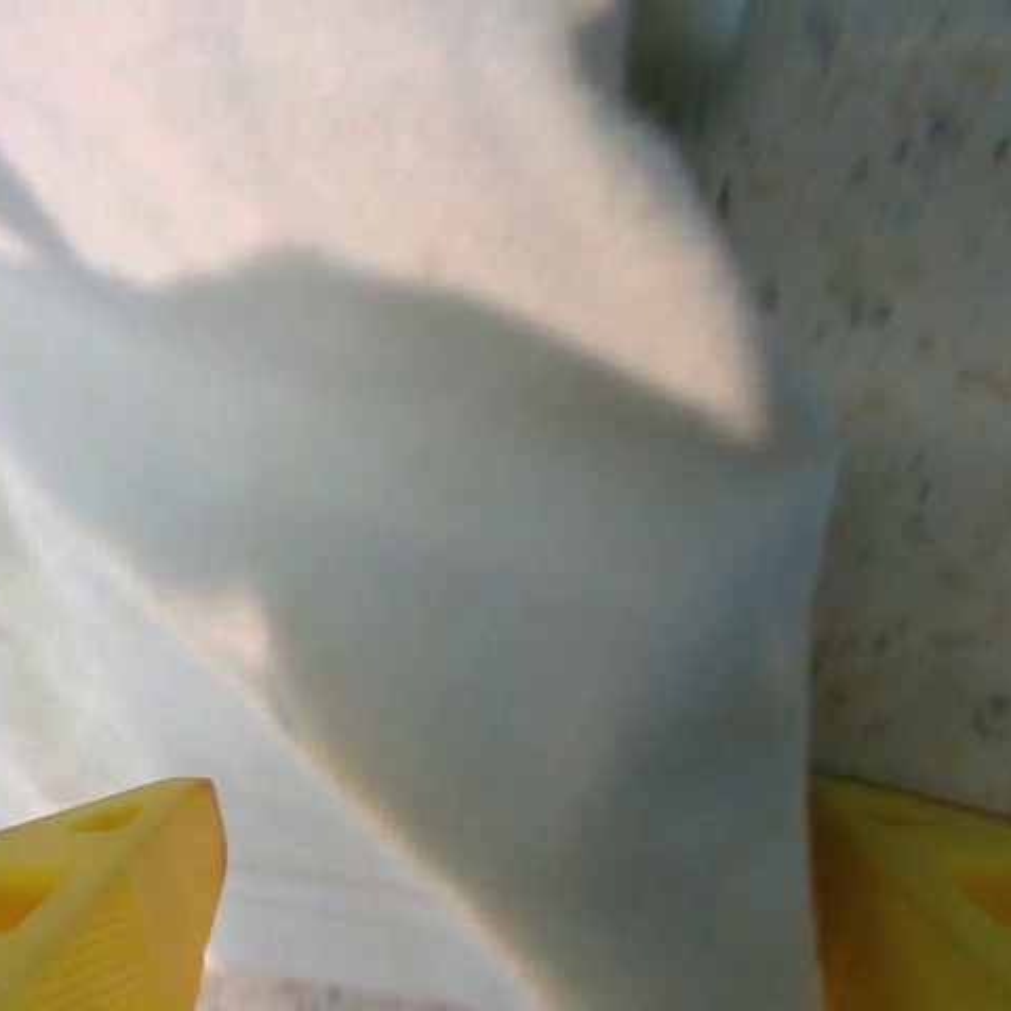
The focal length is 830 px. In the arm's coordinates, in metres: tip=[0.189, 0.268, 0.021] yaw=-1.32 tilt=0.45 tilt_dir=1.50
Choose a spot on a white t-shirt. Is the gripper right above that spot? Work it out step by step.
White t-shirt: pixel (502, 632)
Going straight down, the gripper lands at: (506, 803)
Offset right in the picture: about -0.002 m
Offset up in the picture: about 0.020 m
Picture right, in the arm's axes = (cos(yaw), sin(yaw)) = (cos(-1.32), sin(-1.32)) = (0.248, -0.969)
Picture up, in the arm's axes = (-sin(yaw), cos(yaw)) = (0.969, 0.248)
Move = offset right * picture right + offset up * picture up = -0.002 * (0.248, -0.969) + 0.020 * (0.969, 0.248) = (0.019, 0.007) m
New position = tip + move = (0.189, 0.268) + (0.019, 0.007) = (0.208, 0.275) m
Length of the move = sqrt(0.019^2 + 0.007^2) = 0.02025 m
Lined up (within 0.02 m)? 0.02025 >= 0.02, so no
